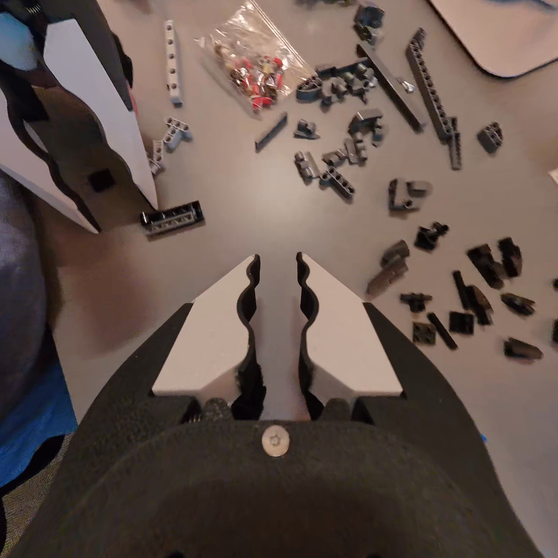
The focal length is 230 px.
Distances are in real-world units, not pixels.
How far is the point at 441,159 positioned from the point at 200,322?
246 mm

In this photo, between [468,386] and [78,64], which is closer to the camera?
[78,64]

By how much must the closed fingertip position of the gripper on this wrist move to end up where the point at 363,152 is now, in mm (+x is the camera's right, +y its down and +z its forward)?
(72, -93, 47)

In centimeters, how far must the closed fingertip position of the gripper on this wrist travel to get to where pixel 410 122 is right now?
18.6

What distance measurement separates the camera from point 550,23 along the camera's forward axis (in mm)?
232

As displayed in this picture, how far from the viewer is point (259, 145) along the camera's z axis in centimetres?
20.4

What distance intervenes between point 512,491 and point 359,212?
229 mm

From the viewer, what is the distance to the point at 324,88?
219 mm

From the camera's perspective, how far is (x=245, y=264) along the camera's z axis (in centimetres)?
12.0

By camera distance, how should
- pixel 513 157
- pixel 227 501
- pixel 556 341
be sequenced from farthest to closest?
1. pixel 513 157
2. pixel 556 341
3. pixel 227 501

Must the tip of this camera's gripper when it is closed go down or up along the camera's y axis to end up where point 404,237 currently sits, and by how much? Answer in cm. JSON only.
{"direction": "up", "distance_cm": 2.0}

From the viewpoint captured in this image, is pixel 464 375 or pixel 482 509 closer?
pixel 482 509

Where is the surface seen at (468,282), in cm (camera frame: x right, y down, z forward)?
(15.3, 0.3, 19.0)

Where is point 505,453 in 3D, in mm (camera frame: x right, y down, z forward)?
(162, 125, 168)

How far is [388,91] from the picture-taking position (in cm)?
22.0

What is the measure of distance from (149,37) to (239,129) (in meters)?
0.13

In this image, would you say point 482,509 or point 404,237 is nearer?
point 482,509

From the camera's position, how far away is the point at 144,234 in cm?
19.2

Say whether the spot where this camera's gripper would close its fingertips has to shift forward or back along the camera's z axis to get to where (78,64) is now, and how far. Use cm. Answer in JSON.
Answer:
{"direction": "back", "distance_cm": 2.5}

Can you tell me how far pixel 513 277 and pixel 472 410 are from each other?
11.1 centimetres

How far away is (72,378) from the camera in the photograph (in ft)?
0.56

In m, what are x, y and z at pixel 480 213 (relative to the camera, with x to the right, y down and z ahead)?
(0.173, -0.056, 0.200)

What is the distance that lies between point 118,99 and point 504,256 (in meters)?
0.30

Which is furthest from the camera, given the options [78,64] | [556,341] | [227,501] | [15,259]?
[556,341]

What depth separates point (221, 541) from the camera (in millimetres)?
37

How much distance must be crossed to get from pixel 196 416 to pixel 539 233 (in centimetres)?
28.7

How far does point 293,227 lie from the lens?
196mm
